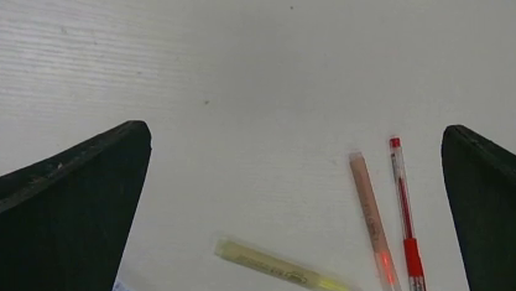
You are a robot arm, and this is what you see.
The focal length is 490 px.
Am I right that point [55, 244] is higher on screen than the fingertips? No.
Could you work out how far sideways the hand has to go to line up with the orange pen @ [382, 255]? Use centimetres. Best guess: 6.3 cm right.
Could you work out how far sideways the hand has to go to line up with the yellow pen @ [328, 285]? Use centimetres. Best guess: 1.9 cm right.
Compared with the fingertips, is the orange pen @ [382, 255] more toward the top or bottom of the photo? The orange pen @ [382, 255] is nearer the bottom of the photo than the fingertips.
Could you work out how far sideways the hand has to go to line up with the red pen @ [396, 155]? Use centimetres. Best guess: 7.9 cm right.
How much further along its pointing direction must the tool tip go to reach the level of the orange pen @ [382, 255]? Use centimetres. 5.3 cm ahead.
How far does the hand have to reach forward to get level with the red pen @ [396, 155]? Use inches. The red pen @ [396, 155]: 5.2 in.
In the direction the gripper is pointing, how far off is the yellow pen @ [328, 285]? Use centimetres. Estimated 2.7 cm.
